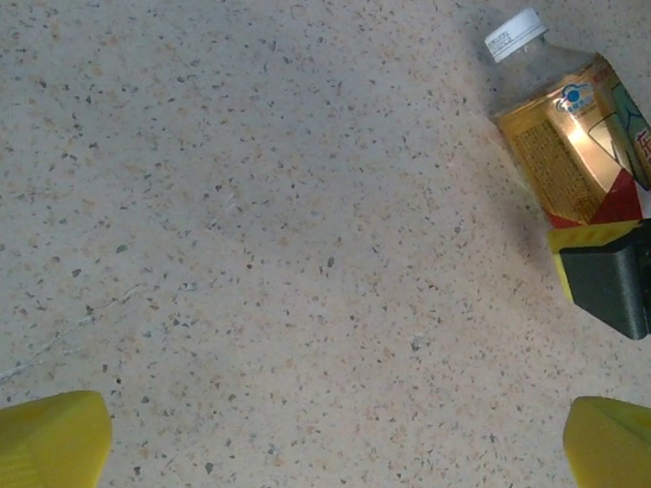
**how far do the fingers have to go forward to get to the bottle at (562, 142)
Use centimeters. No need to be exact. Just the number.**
18

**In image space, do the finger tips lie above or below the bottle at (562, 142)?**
below

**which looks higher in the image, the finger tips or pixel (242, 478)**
the finger tips

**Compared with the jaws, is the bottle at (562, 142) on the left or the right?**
right

